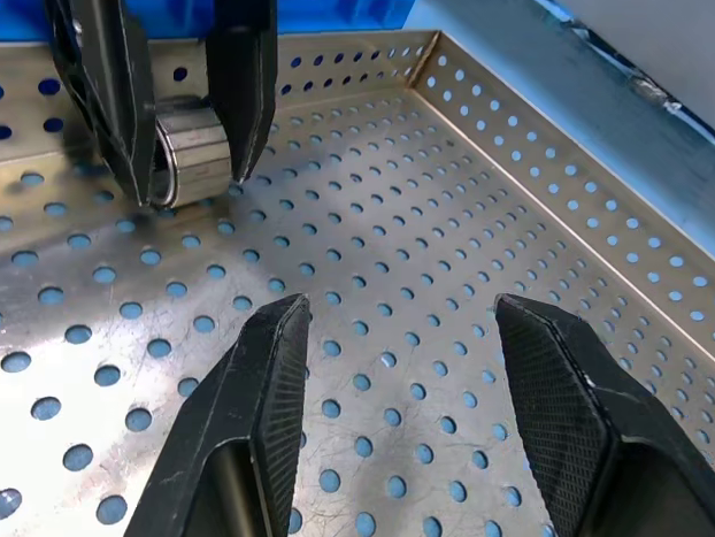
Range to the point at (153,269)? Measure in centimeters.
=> 14.2 centimeters
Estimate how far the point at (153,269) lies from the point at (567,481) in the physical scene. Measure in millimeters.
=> 125 millimeters
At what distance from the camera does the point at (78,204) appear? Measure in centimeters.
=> 14.3 centimeters
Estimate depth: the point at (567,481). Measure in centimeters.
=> 6.9 centimeters
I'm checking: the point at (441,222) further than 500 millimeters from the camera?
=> no
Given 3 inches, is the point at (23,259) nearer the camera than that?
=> no
